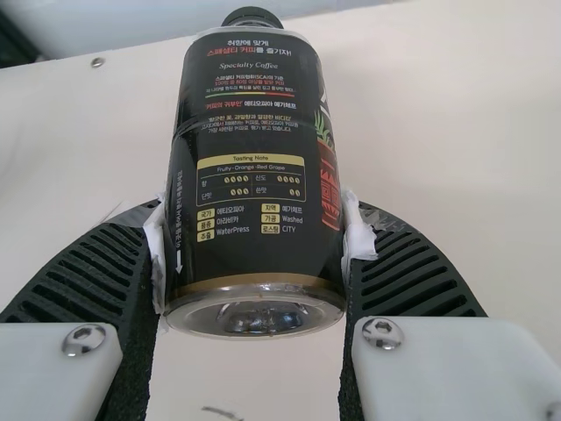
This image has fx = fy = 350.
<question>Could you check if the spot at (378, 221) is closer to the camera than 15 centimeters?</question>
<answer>Yes</answer>
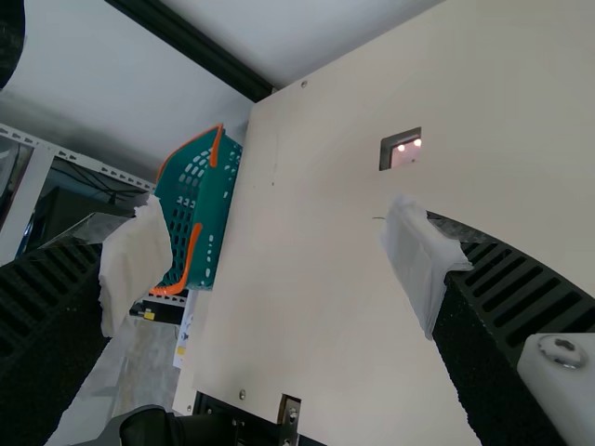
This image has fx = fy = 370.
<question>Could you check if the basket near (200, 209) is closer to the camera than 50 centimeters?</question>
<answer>No</answer>
